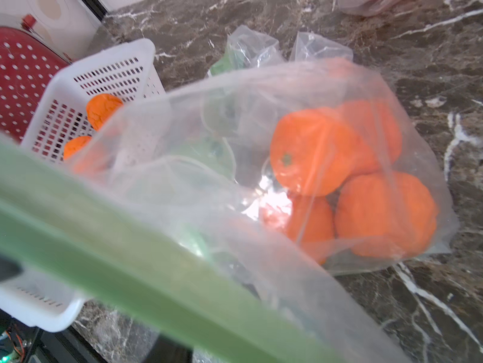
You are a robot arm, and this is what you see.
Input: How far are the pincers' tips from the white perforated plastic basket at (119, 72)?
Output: 371 millimetres
